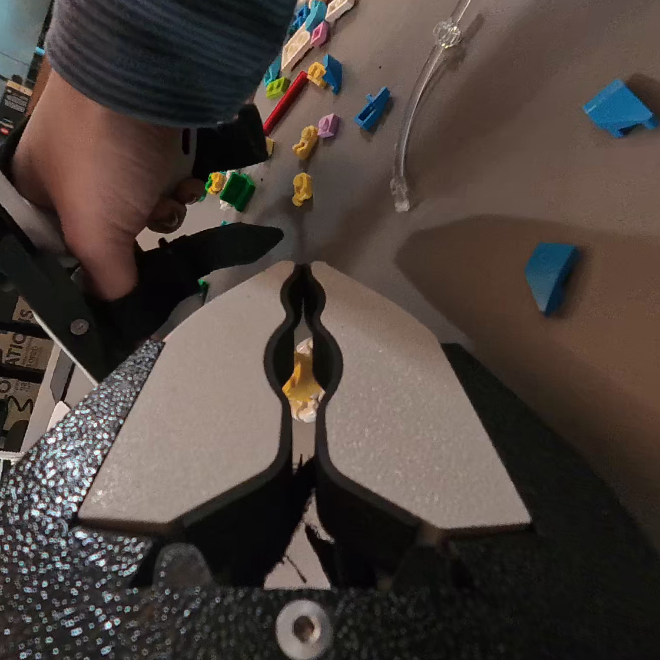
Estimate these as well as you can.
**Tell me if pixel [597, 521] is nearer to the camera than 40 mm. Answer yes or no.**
No

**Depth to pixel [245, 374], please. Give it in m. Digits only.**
0.087

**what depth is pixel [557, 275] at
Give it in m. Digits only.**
0.102

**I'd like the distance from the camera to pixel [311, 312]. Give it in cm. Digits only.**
11.7

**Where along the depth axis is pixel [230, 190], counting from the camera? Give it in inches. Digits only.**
9.5

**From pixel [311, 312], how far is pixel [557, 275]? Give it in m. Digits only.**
0.055

